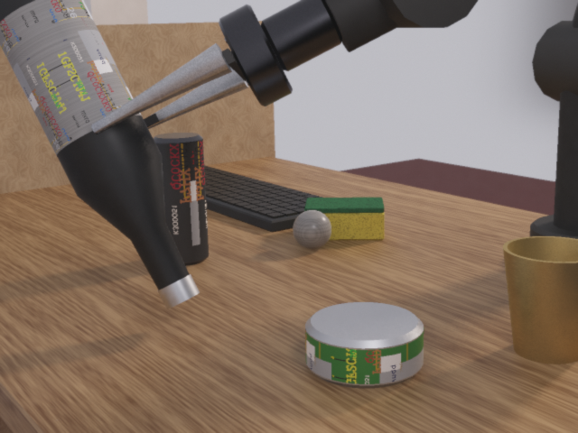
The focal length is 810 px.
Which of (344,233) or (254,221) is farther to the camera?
(254,221)

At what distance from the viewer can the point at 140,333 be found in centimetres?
66.5

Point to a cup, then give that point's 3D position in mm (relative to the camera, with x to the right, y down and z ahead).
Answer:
[543,298], at (178, 57, 570)

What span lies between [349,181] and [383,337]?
2.380 ft

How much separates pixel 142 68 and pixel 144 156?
28.97 inches

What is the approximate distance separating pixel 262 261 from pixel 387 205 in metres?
0.297

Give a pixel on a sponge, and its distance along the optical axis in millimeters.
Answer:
(351,216), 919 millimeters

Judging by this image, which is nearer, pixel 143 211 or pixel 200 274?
pixel 143 211

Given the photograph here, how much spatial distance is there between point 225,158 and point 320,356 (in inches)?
36.70

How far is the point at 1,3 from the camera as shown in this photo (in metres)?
0.630

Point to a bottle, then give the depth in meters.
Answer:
[67,113], 0.629 meters

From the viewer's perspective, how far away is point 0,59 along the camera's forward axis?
1.206 meters

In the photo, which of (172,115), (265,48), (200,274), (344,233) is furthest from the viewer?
(344,233)

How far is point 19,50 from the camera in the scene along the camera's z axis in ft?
2.077

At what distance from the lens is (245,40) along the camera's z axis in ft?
2.020

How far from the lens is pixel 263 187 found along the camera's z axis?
115.3 centimetres

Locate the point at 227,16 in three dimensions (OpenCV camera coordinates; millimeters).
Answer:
(-48, -156, 635)

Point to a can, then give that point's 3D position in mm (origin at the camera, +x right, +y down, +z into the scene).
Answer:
(185, 193), at (-105, -23, 825)

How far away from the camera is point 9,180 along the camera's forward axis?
4.085 ft

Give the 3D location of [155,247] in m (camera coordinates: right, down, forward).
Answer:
(-0.107, 0.025, 0.652)

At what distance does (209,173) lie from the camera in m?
1.267
